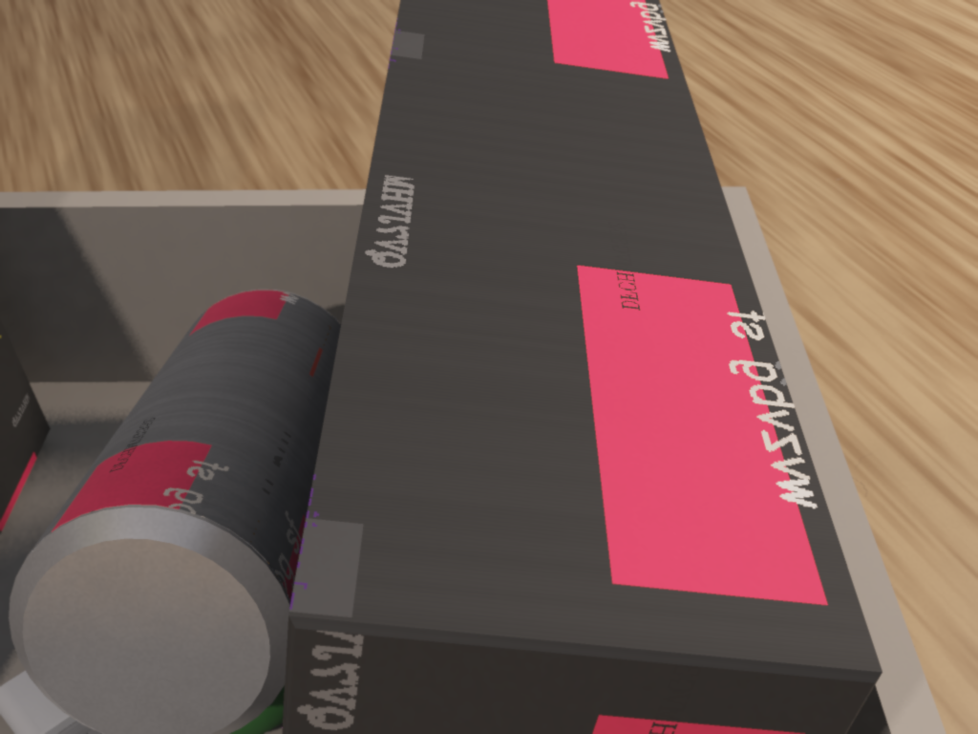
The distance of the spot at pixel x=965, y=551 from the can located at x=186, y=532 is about 0.244 m.
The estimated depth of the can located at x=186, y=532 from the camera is 0.197 m.
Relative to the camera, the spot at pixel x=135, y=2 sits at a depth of 0.712 m.
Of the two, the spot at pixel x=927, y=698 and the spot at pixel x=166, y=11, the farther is the spot at pixel x=166, y=11.
